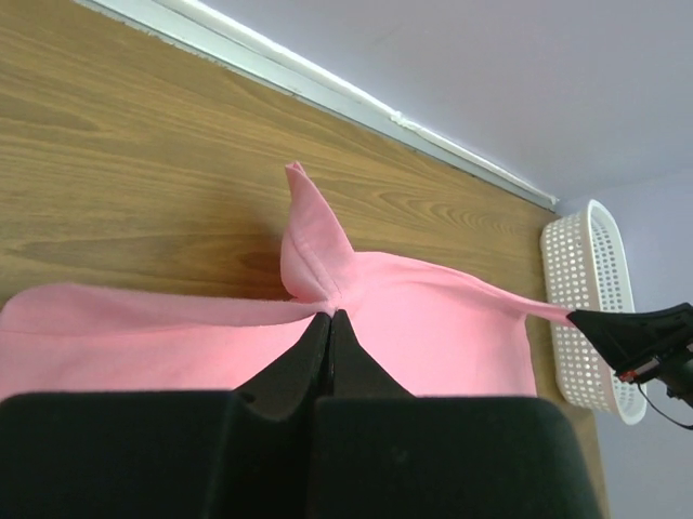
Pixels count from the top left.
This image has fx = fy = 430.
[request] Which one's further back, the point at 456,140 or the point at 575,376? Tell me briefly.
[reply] the point at 575,376
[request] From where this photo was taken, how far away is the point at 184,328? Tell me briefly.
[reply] 0.249 m, roughly.
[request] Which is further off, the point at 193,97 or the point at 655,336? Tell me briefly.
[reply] the point at 655,336
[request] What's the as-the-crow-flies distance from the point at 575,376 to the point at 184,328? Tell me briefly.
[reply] 0.606 m or so.
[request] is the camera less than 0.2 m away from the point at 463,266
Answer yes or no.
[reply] No.
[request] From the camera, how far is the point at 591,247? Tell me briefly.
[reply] The depth is 0.639 m.
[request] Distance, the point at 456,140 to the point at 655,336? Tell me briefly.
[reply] Around 0.329 m.
